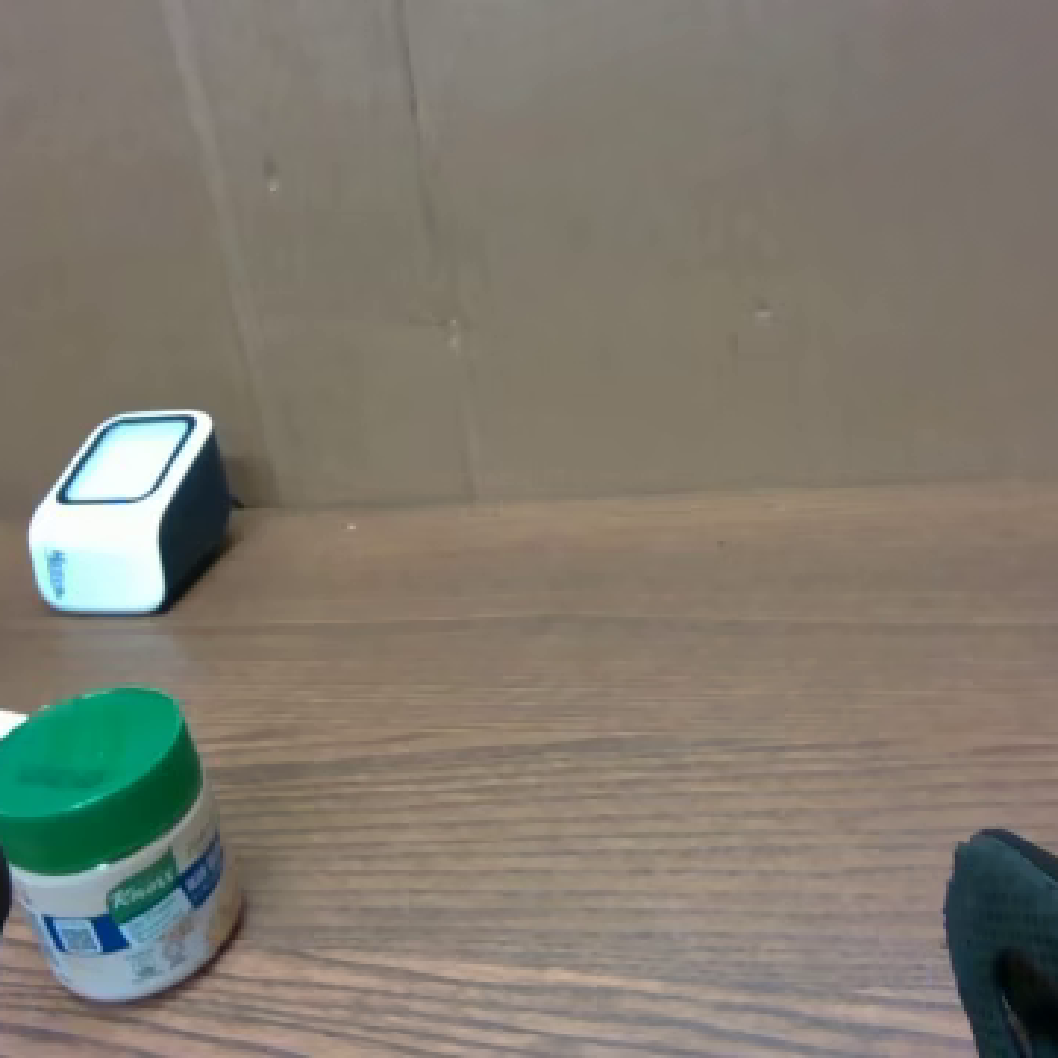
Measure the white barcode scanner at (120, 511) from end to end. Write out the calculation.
Actual size ≈ 11.5 cm
Edge pixels: (36, 511), (227, 511)
Apparent size = 227 - 36 = 191 px
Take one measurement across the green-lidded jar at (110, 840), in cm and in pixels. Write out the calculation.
Actual size ≈ 10.0 cm
Edge pixels: (59, 703), (165, 986)
Apparent size = √((165 - 59)² + (986 - 703)²) = 302 px
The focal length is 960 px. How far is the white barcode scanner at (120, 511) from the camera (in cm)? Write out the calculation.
Distance from the camera = focal length × actual size / apparent size = 960 × 11.5 / 191 = 57.8 cm
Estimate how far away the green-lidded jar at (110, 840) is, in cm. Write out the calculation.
Distance from the camera = focal length × actual size / apparent size = 960 × 10.0 / 302 = 31.8 cm
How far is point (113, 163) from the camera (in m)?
0.62
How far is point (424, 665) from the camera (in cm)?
48.1
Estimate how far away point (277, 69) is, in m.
0.57
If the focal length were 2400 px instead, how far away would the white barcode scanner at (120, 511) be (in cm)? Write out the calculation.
Distance from the camera = focal length × actual size / apparent size = 2400 × 11.5 / 191 = 144.5 cm
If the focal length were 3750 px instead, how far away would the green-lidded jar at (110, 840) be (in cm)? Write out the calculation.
Distance from the camera = focal length × actual size / apparent size = 3750 × 10.0 / 302 = 124.2 cm
